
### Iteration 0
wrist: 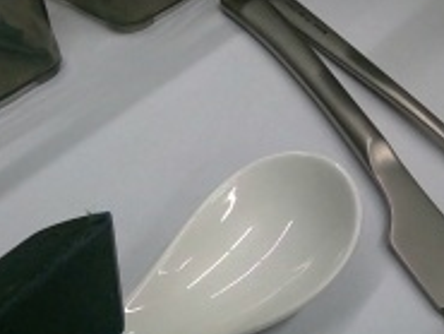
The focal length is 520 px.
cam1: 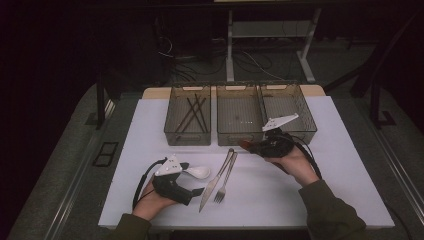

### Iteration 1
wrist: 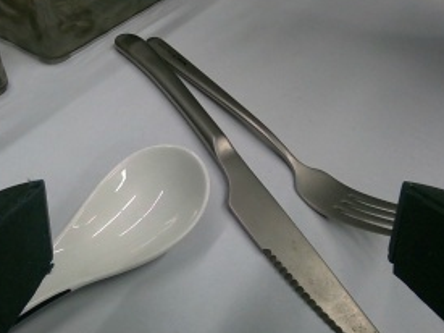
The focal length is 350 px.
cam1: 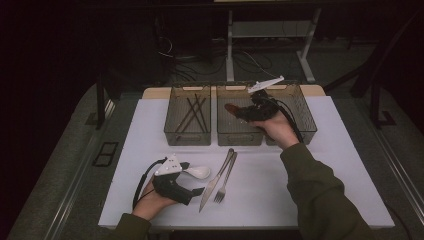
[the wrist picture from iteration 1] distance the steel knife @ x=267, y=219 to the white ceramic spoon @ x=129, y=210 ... 0.06 meters.
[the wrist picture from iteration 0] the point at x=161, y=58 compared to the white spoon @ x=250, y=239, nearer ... The white spoon @ x=250, y=239.
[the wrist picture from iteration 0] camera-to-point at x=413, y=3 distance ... 0.23 meters.
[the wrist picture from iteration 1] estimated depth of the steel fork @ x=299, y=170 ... 0.18 meters.
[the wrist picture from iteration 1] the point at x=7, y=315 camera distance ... 0.06 meters.
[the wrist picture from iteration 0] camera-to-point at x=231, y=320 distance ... 0.13 meters.
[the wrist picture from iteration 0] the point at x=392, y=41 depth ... 0.21 meters.
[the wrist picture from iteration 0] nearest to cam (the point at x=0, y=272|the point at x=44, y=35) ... The point at x=0, y=272.
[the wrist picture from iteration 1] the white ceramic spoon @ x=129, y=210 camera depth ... 0.14 meters.
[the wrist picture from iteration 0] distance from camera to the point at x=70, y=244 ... 0.08 meters.
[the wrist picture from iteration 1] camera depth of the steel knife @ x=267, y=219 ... 0.15 meters.
